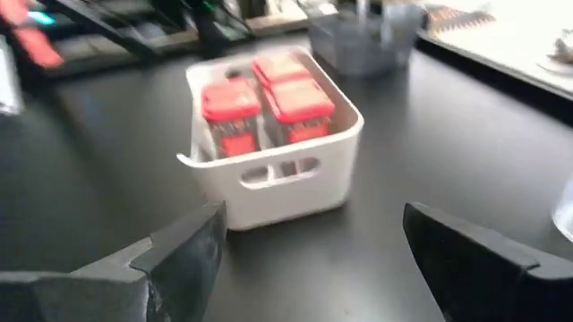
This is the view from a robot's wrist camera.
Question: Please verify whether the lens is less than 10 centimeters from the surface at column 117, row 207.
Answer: no

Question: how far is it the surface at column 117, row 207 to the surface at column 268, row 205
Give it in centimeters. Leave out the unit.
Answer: 15.5

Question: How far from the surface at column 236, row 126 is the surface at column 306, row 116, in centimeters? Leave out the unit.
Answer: 7.8

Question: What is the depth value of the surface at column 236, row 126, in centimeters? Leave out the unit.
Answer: 27.5

